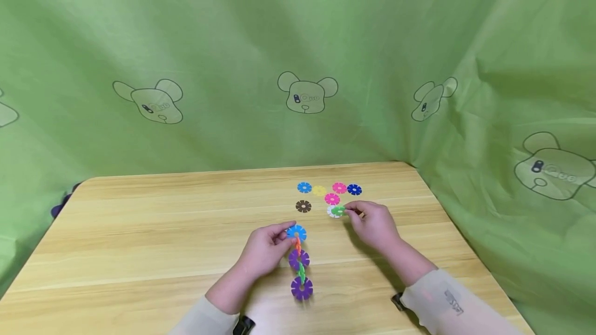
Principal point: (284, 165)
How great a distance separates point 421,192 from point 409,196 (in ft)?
0.15

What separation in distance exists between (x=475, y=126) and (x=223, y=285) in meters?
0.61

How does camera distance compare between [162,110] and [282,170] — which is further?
[282,170]

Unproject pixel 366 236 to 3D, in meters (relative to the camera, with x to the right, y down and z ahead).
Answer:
(0.161, 0.154, 0.441)

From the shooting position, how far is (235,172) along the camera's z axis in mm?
676

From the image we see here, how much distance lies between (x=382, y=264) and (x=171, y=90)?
1.983 feet

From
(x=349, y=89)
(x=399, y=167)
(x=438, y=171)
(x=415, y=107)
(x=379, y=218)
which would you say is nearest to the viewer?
(x=379, y=218)

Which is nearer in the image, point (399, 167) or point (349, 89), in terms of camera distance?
point (349, 89)

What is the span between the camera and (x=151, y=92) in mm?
438

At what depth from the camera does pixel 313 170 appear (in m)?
0.70

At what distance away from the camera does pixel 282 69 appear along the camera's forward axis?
43.2 centimetres

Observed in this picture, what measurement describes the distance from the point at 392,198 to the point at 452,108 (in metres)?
0.29

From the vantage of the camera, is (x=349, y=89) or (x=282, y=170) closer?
(x=349, y=89)

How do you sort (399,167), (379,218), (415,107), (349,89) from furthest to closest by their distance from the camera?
(399,167), (415,107), (349,89), (379,218)

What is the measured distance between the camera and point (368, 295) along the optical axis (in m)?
0.46

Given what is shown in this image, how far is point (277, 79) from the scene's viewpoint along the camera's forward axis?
45.3 centimetres

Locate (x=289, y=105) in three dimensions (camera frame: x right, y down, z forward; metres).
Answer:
(0.012, -0.152, 0.511)

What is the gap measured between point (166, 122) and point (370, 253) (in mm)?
569

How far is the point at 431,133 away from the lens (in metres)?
0.61

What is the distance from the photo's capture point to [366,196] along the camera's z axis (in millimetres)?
640

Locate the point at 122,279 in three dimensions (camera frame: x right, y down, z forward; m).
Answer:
(-0.331, 0.260, 0.463)

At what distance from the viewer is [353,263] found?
1.656 feet

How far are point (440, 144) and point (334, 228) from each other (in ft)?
1.21
